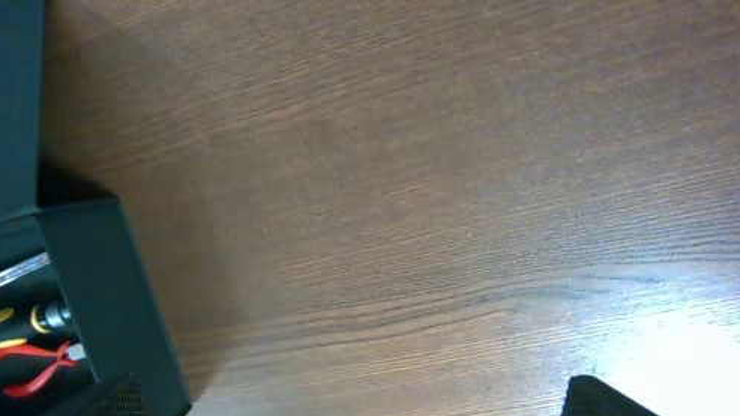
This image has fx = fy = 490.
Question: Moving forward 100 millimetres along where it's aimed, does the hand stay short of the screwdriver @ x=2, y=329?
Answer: yes

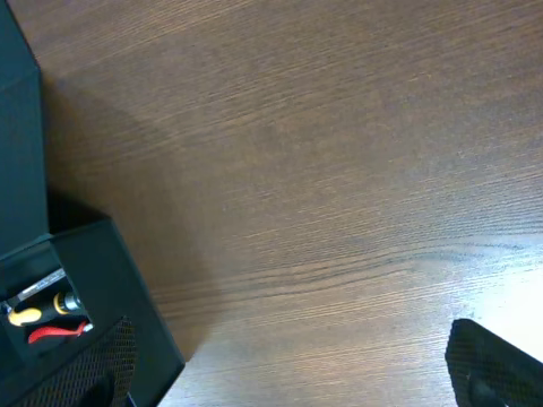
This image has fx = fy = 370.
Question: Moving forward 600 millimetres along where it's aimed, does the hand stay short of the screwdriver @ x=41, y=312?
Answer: no

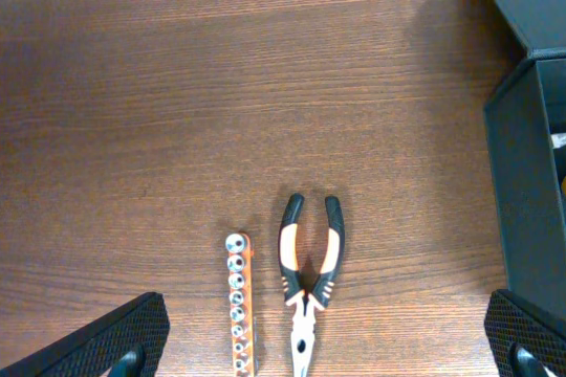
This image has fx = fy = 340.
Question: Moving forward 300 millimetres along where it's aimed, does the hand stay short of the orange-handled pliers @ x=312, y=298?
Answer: no

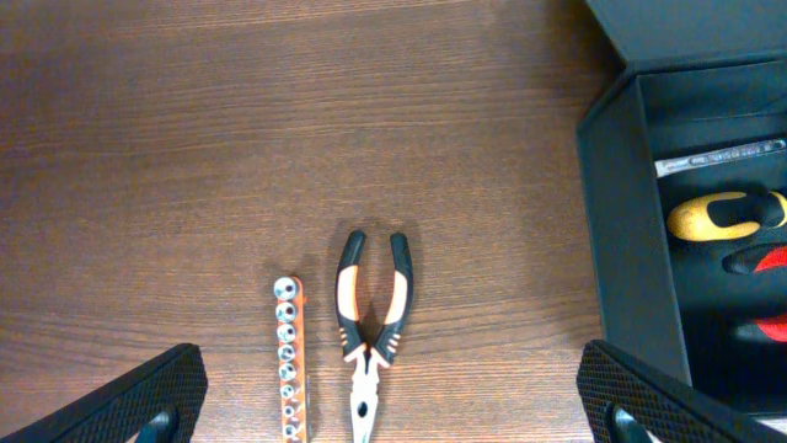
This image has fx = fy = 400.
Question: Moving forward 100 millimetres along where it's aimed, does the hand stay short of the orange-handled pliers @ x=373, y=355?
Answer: yes

